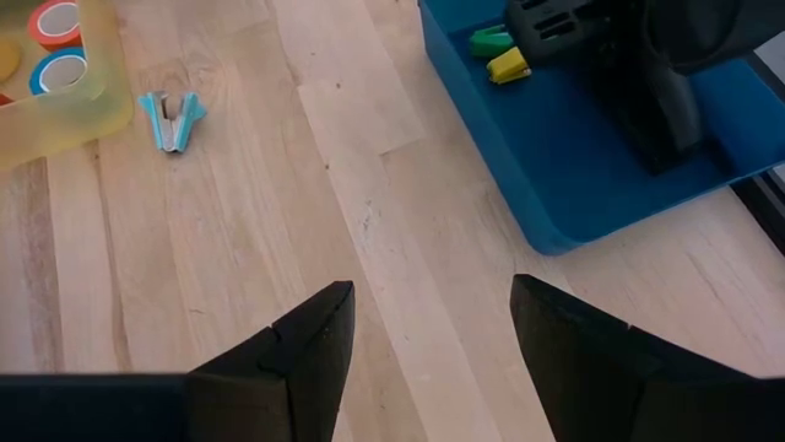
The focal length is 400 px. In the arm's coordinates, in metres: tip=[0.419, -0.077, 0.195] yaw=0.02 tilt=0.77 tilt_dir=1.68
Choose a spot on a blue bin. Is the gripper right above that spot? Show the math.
Blue bin: pixel (579, 188)
Going straight down, the gripper lands at: (429, 353)
Offset right in the picture ≈ 0.127 m
Offset up in the picture ≈ 0.127 m
Picture right, in the arm's axes = (cos(yaw), sin(yaw)) = (cos(0.02), sin(0.02)) = (1.000, 0.020)
Picture up, in the arm's axes = (-sin(yaw), cos(yaw)) = (-0.020, 1.000)
Move = offset right · picture right + offset up · picture up = 0.127 · (1.000, 0.020) + 0.127 · (-0.020, 1.000) = (0.124, 0.130) m
New position = tip + move = (0.419, -0.077) + (0.124, 0.130) = (0.543, 0.053) m
Distance to move = √(0.124² + 0.130²) = 0.180 m
Lined up (within 0.02 m)? 0.180 ≥ 0.02, so no
